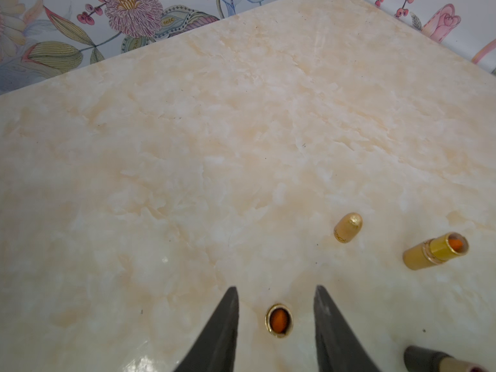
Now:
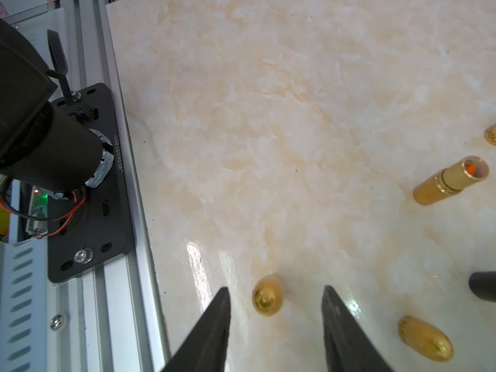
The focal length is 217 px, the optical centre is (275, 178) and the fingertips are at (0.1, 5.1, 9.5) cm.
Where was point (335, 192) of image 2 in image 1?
[183, 336]
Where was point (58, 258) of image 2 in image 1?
out of view
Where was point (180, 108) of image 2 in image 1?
[8, 248]
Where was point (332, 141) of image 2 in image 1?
[186, 264]
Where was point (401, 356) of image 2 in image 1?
out of view
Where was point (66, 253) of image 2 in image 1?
out of view
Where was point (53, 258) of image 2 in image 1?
out of view
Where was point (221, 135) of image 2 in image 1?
[55, 279]
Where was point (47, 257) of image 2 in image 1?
out of view
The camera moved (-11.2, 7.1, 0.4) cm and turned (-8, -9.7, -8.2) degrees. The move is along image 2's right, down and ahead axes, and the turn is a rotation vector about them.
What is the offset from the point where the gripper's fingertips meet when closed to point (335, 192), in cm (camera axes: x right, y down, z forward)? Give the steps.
Same point in image 1: (183, 336)
Lens distortion: small
Corrected for the turn = (183, 336) rotated by (8, 9.7, 8.2) degrees = (213, 276)
Disparity in x = 213 − 335 = -122 px
Pixels from centre = 213 − 275 = -62 px
Depth = (focal length × move right − pixels from centre × move ahead) / disparity = (217 × (-11.2) − (-62) × 0.4) / (-122) = (-2430.4 − (-24.8)) / (-122) = -2405.6 / (-122) = 19.7 cm
Right of the camera = (x − centre x) × depth / focal length = (335 − 275) × 19.7 / 217 = 5.4 cm
Down from the camera = (y − centre y) × depth / focal length = (192 − 178) × 19.7 / 217 = 1.3 cm
Offset = (right, down, depth) − fingertips = (5.4, 1.3, 19.7) − (0.1, 5.1, 9.5) = (5.3, -3.8, 10.2) cm
Between the fingers? no
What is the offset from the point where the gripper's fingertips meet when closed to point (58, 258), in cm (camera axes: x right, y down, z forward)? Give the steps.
Same point in image 1: out of view, so can't triangulate
Estimated depth ≈ 18.5 cm
Right of the camera ≈ -18.5 cm
Down from the camera ≈ 6.4 cm
Offset = (right, down, depth) − fingertips = (-18.5, 6.4, 18.5) − (0.1, 5.1, 9.5) = (-18.6, 1.3, 9.0) cm
Between the fingers? no
